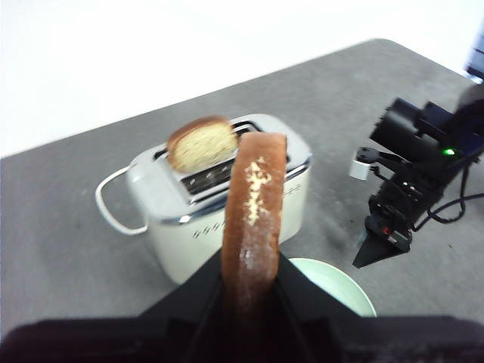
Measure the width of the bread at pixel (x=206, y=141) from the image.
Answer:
That'd be about 0.066 metres.
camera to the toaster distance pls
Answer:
Roughly 0.425 metres.
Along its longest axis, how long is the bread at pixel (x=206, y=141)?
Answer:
I'd put the bread at pixel (x=206, y=141) at 0.100 metres.
